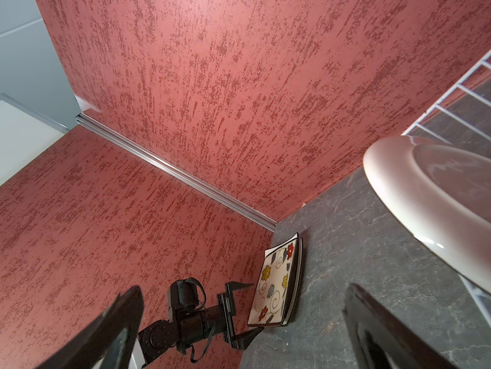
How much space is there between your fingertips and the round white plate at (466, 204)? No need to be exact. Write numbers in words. Eighteen centimetres
